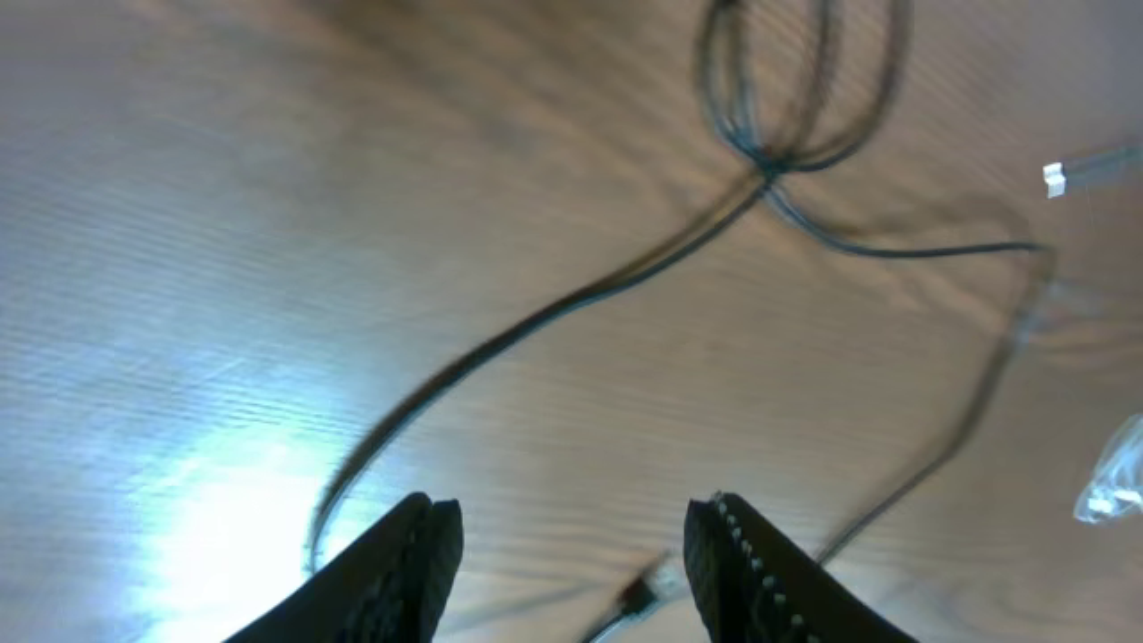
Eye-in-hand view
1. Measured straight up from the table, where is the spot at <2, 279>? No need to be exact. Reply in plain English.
Its height is 0.00 meters.
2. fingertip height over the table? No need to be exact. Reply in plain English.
The drop is 0.14 meters.
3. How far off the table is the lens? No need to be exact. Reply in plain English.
The camera is at 0.21 meters.
